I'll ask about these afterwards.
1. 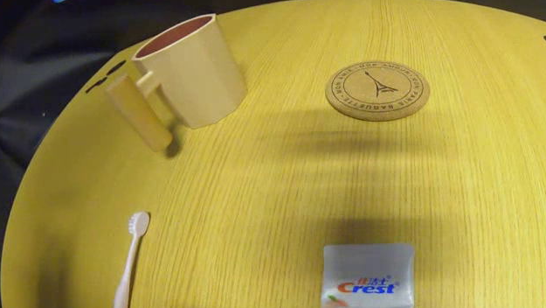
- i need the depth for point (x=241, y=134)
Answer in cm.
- 23.6 cm.
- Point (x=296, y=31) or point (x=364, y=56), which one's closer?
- Point (x=364, y=56).
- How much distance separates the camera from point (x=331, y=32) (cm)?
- 32.0 cm.
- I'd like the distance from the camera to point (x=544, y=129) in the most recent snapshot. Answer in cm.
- 15.1 cm.
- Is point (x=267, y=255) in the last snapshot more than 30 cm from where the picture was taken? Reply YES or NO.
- NO.
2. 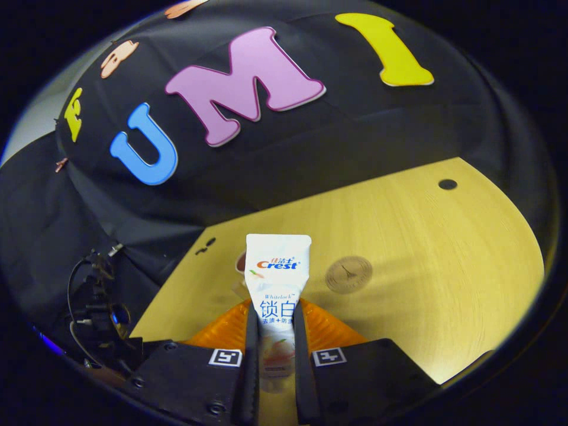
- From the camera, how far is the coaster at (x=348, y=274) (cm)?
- 31.4 cm.
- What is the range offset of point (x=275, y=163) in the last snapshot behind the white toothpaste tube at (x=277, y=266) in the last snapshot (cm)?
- 41.1 cm.
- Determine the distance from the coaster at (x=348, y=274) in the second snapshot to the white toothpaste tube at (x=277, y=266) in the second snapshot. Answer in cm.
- 23.7 cm.
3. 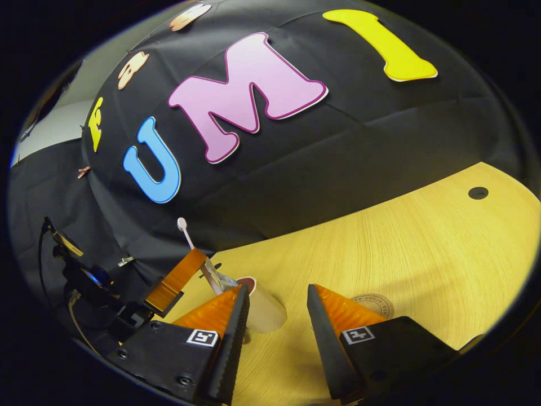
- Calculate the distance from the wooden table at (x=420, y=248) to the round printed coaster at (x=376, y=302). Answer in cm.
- 11.8 cm.
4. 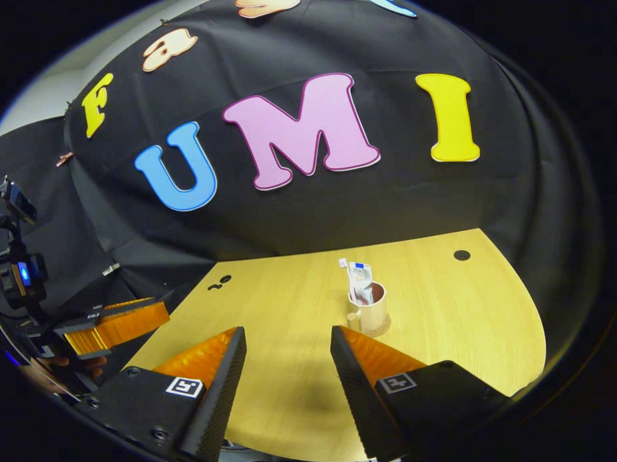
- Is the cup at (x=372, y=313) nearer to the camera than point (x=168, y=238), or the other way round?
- The cup at (x=372, y=313).
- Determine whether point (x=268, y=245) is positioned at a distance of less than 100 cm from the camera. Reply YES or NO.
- YES.
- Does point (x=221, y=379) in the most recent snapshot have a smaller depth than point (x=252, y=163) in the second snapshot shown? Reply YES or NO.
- YES.
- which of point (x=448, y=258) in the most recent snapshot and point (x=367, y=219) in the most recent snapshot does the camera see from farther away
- Point (x=367, y=219) in the most recent snapshot.
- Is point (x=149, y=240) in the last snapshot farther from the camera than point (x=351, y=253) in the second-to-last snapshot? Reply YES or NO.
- YES.
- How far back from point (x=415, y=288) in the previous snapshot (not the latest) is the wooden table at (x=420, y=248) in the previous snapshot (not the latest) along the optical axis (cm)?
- 5.3 cm.
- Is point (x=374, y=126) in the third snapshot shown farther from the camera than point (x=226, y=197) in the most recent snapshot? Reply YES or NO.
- NO.
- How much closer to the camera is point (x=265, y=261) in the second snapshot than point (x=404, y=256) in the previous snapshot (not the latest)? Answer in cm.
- 8.0 cm.
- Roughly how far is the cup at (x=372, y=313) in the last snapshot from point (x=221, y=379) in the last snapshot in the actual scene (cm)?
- 37.4 cm.
